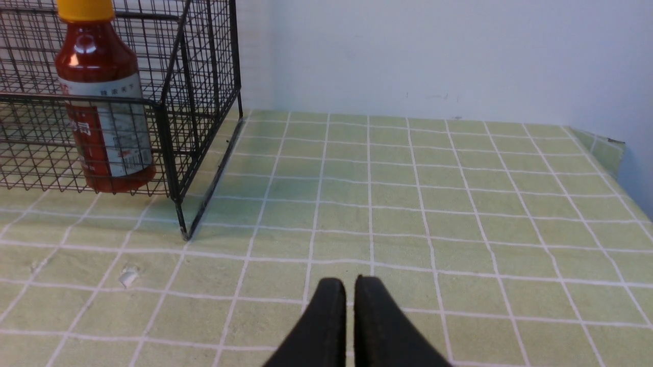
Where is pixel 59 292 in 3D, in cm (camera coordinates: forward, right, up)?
(32.9, -19.6, -7.2)

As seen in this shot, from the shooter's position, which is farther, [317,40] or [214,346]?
[317,40]

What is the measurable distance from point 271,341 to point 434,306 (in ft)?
0.391

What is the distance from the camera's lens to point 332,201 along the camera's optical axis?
0.437 metres

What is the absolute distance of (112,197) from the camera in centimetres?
42.7

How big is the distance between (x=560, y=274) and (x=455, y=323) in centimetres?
11.0

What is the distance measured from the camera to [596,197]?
0.468m

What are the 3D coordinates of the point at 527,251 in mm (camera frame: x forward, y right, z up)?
(392, 161, -50)

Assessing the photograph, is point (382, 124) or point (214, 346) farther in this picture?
point (382, 124)

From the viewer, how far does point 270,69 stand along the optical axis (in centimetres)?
57.2

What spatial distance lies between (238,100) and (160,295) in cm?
31.5

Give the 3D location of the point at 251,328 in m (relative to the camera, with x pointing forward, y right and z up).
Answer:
(0.311, -0.057, -0.092)

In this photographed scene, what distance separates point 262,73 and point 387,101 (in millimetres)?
161

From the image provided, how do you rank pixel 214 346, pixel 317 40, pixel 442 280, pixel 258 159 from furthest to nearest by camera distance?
1. pixel 317 40
2. pixel 258 159
3. pixel 442 280
4. pixel 214 346

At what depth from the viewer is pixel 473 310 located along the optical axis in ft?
1.098

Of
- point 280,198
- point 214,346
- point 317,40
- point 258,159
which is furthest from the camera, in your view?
point 317,40

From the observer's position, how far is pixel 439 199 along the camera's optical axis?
0.450 metres

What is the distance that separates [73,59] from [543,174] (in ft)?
1.460

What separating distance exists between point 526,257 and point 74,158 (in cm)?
44.6

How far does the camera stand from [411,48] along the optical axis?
1.812ft

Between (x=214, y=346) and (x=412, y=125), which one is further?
(x=412, y=125)

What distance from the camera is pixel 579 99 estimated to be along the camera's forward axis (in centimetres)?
58.2

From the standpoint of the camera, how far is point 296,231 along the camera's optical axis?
39.6 cm
